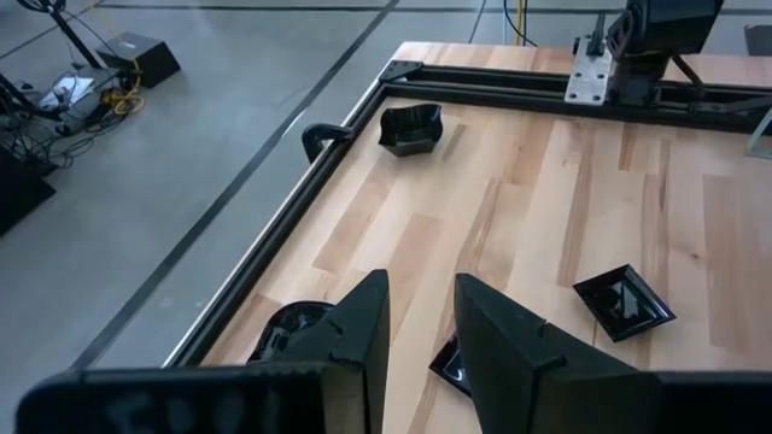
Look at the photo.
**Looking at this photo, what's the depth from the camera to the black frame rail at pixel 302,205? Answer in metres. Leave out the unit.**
0.522

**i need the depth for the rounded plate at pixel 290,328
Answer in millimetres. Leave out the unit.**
393

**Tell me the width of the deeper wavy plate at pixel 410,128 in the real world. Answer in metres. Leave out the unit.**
0.086

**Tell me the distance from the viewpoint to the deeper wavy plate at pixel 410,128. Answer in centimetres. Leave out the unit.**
56.7

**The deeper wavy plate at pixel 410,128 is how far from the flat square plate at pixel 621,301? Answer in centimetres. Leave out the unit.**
34.7

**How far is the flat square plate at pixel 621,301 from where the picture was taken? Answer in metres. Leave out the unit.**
0.364

